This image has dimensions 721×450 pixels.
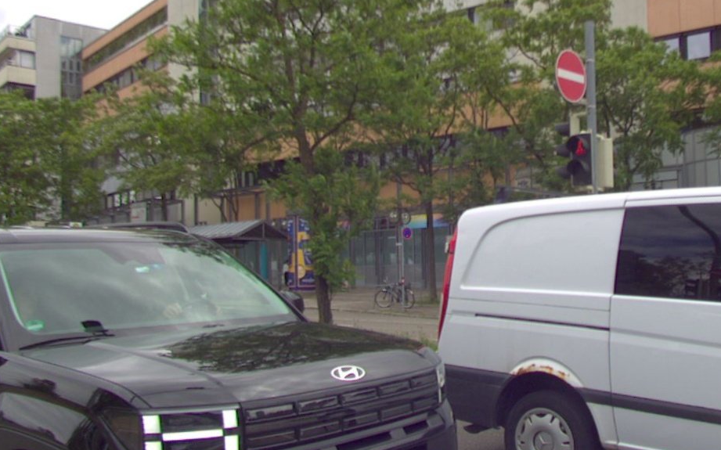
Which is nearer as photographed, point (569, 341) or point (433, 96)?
point (569, 341)

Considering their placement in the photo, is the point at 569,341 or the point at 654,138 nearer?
the point at 569,341

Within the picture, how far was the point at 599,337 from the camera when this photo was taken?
15.0 ft

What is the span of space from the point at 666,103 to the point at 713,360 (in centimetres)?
2167

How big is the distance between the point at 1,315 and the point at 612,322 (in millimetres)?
4363

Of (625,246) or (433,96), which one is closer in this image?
(625,246)

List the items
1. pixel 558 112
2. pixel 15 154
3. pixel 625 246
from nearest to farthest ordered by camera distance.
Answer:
pixel 625 246, pixel 558 112, pixel 15 154

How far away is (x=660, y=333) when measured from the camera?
14.2 feet

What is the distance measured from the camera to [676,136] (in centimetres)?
2354

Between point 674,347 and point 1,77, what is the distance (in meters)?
84.5

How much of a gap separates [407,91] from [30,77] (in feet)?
247

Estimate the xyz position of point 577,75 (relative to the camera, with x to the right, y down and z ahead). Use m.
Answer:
(2.52, -1.68, 8.90)

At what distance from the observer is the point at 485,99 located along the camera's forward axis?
101 ft

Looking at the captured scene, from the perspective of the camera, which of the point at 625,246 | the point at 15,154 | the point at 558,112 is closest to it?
the point at 625,246

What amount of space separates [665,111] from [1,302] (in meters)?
21.4

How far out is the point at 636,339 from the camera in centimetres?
442

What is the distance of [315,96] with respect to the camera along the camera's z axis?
1276cm

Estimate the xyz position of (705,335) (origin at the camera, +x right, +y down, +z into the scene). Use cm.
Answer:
(192, 60, 417)

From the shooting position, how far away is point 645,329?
14.4ft

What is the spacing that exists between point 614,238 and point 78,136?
46664 millimetres

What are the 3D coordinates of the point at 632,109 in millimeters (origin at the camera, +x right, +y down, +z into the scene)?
(9269, -3824, 25820)

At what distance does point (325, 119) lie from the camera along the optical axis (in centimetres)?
1181

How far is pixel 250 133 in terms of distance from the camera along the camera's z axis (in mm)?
13906
